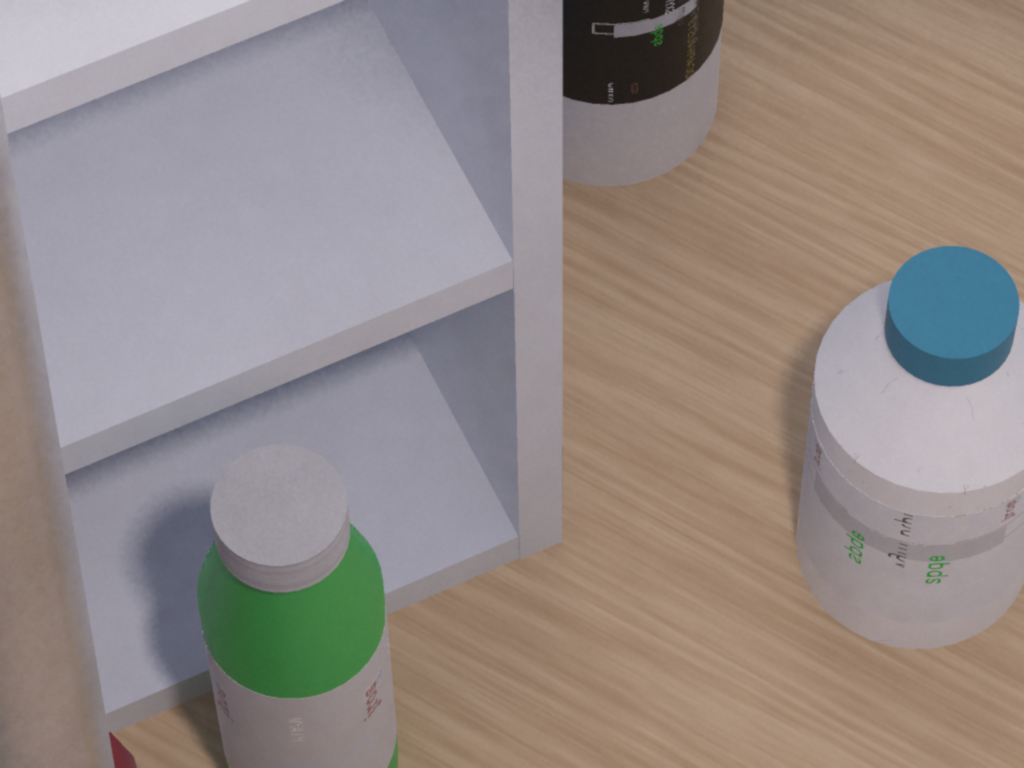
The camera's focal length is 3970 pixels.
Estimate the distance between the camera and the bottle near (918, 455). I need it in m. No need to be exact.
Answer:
0.92
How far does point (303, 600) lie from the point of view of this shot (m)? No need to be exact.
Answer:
0.88
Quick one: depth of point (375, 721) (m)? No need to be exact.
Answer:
0.94
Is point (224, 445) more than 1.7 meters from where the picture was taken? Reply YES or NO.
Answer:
NO.
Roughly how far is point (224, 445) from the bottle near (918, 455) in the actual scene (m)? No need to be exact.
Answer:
0.19
